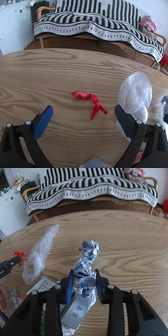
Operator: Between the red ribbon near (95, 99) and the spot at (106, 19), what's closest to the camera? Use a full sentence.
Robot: For the red ribbon near (95, 99) versus the spot at (106, 19), closer to the camera is the red ribbon near (95, 99).
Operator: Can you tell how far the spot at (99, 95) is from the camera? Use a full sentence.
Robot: In this image, the depth of the spot at (99, 95) is roughly 15.9 centimeters.
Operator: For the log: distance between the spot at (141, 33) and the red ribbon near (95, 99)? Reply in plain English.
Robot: Straight-line distance, the spot at (141, 33) to the red ribbon near (95, 99): 105.5 centimeters.
